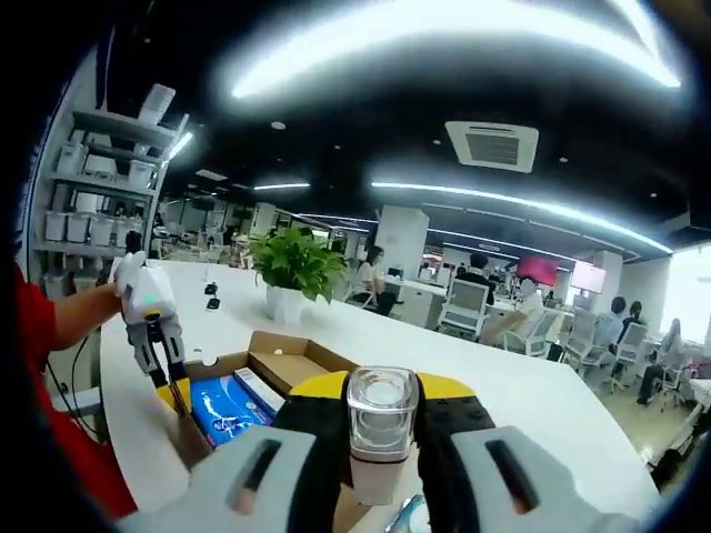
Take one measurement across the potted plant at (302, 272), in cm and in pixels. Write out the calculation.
Real size: about 28.8 cm
Opposite edges: (266, 283), (343, 260)
Size in pixels = sqrt((343 - 266)^2 + (283 - 260)^2) = 80 px
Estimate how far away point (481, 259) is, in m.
2.573
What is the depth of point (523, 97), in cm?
126.4
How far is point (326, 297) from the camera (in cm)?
82.7
